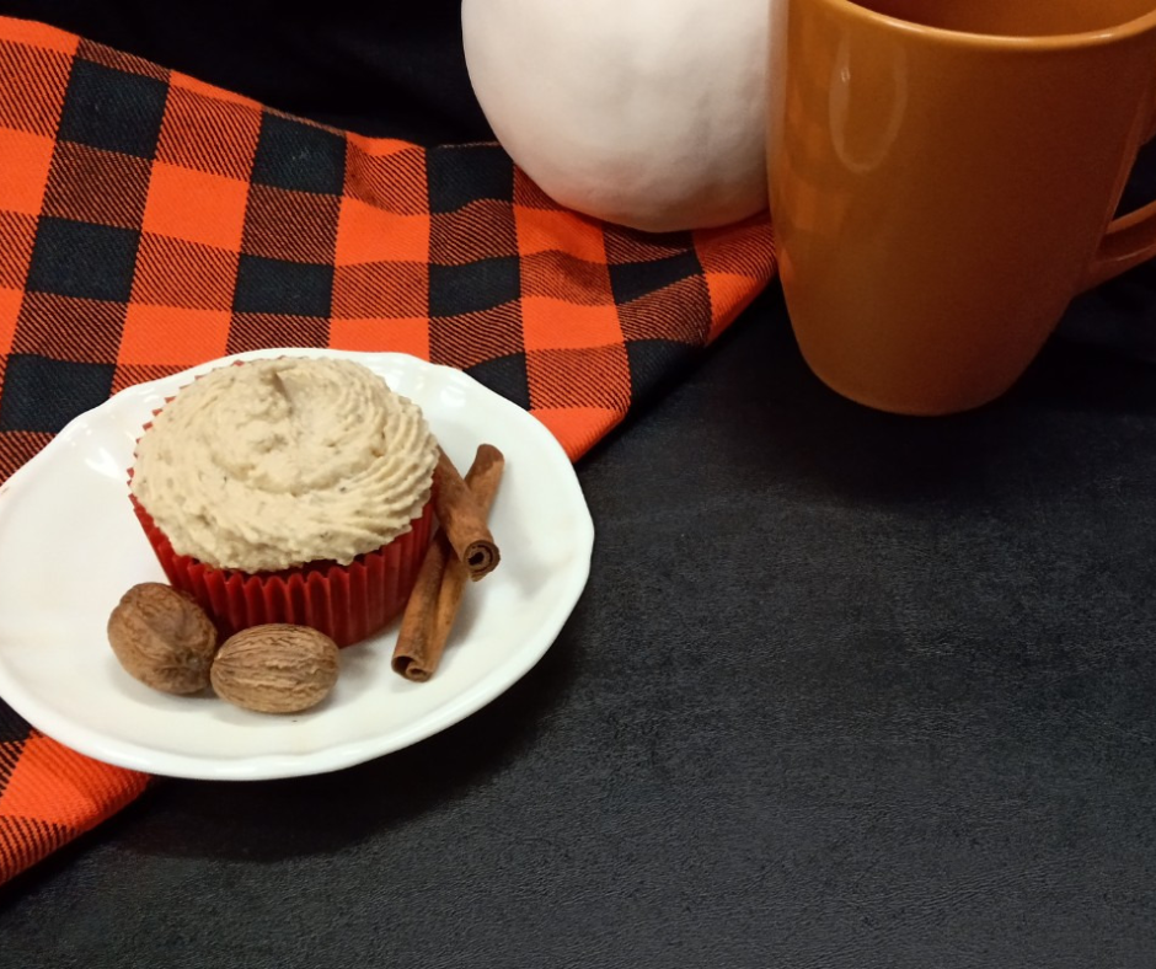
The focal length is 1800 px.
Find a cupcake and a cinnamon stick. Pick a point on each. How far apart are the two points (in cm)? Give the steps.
Cupcake: pixel (289, 496), depth ≈ 38.0 cm
Cinnamon stick: pixel (443, 582), depth ≈ 40.2 cm
Gap in the image plane ≈ 3.6 cm
Depth gap = 40.2 - 38.0 = 2.2 cm
Total distance = √(gap in the image plane² + depth gap²) = √(3.6² + 2.2²) = 4.2 cm
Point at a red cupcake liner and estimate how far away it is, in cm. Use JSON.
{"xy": [301, 585], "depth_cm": 38.2}
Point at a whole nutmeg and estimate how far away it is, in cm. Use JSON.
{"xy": [276, 668], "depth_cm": 37.1}
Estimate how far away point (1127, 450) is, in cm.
46.4
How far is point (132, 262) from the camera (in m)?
0.50
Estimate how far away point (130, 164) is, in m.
0.52
